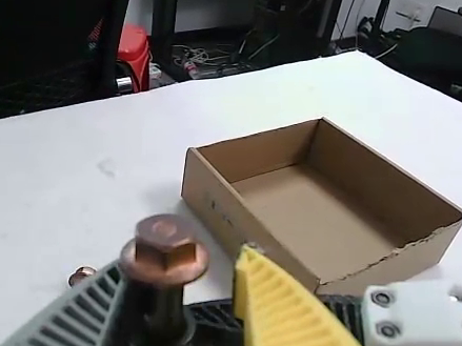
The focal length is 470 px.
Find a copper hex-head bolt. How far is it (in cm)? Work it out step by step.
Location: (163, 256)
Endpoints: (122, 250), (205, 250)
Size in pixels = 205 - 122 = 83 px
Physical size ~ 2.0 cm
Distance from the camera = focal length * physical size / size in pixels = 470 * 2.0 / 83 = 11.3 cm
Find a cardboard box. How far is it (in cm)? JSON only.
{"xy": [332, 211], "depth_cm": 45.4}
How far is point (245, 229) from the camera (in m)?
0.35
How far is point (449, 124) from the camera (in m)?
0.64
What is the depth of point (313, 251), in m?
0.41
